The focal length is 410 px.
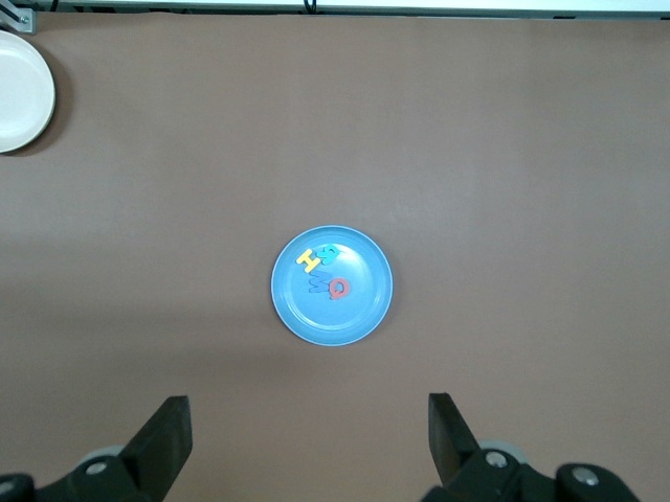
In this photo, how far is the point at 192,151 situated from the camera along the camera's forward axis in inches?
26.73

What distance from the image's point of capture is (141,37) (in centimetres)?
67.5

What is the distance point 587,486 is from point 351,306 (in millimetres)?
589

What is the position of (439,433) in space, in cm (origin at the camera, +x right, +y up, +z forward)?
(3.4, -6.0, 13.3)

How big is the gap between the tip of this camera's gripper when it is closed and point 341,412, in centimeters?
56.2

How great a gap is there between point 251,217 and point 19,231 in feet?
1.298

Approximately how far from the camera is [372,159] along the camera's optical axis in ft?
2.230

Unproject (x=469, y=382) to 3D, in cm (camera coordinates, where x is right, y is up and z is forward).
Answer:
(22.4, -22.0, 68.3)

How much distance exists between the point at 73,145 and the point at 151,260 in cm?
23.5

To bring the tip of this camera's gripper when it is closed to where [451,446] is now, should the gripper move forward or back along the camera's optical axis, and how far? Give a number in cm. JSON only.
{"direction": "back", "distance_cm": 4.6}

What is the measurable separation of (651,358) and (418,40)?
2.198ft

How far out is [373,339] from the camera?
2.241ft

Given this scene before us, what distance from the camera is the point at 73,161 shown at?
0.678 m

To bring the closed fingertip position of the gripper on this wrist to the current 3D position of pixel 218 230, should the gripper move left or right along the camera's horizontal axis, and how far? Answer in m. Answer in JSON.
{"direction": "left", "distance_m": 0.189}

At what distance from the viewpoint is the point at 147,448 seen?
115 mm

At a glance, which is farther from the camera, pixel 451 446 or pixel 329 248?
pixel 329 248

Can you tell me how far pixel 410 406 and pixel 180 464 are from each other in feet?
1.987

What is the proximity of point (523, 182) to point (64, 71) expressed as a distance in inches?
31.37

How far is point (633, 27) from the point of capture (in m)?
0.675

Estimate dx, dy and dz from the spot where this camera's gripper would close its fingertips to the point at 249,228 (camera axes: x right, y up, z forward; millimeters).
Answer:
(-136, 100, 517)

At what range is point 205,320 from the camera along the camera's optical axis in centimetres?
68.3

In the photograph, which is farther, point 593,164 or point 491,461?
point 593,164

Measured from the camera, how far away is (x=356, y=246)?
67.4 cm

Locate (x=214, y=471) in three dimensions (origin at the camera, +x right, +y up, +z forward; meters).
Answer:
(-0.210, -0.373, 0.685)

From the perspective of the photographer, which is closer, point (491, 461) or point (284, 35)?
point (491, 461)
